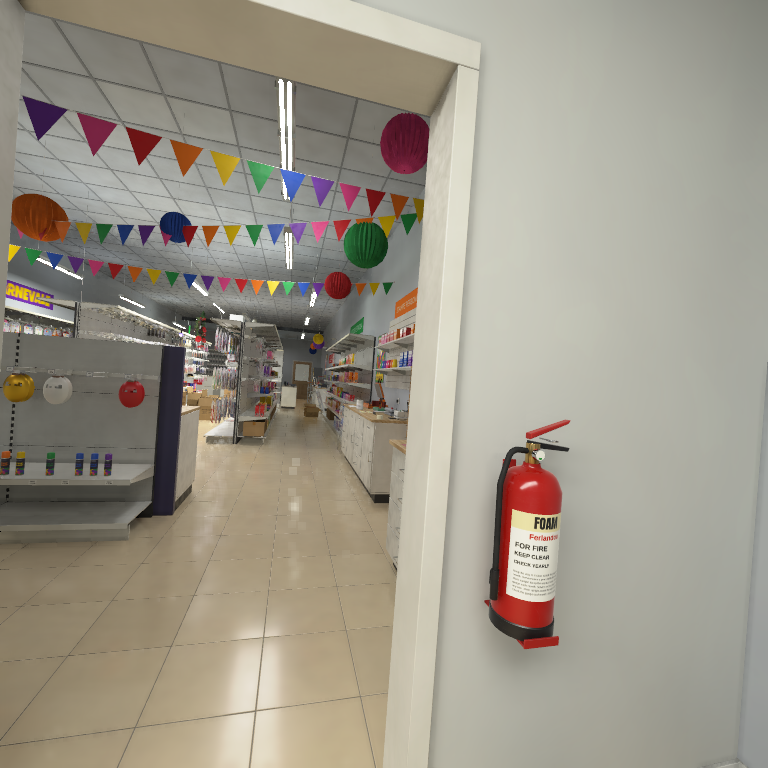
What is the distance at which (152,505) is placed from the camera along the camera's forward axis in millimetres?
3112

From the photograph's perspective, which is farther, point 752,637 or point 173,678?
point 173,678

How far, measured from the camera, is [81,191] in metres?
5.766

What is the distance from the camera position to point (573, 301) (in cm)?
105.1

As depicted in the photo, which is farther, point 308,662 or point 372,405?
point 372,405

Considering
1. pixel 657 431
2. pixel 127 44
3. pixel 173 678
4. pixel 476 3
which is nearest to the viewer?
pixel 476 3

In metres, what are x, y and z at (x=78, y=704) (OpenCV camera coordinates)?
(-1.133, 1.189, 1.371)

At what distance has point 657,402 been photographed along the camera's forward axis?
1.132 meters

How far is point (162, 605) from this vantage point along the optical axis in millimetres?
1974

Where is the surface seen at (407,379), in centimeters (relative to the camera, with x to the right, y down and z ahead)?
(31.9, -6.1, 502.3)

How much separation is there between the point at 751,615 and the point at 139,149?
361.1cm

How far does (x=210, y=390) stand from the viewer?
49.689 ft

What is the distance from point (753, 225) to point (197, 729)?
8.401 ft

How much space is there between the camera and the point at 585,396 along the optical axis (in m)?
1.068

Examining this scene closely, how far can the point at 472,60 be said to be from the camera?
3.088 ft

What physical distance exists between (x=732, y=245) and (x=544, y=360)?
792 mm

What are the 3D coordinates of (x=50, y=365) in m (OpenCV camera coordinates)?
(-2.620, -0.145, 2.905)

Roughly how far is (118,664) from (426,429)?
1.740 m

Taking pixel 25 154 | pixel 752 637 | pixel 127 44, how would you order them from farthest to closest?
pixel 25 154 > pixel 127 44 > pixel 752 637

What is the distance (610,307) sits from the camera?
3.550 ft

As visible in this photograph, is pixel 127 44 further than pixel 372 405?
No

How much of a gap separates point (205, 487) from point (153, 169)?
426.4 centimetres

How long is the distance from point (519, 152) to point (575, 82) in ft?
0.922
